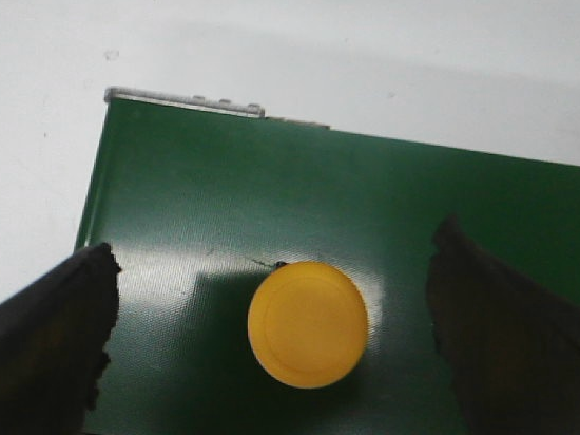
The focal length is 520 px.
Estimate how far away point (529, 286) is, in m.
0.092
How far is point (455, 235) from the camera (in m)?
0.116
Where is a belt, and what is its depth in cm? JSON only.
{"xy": [251, 192], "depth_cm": 24.3}
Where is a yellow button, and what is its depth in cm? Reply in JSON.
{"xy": [308, 323], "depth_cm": 15.7}
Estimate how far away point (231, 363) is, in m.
0.225
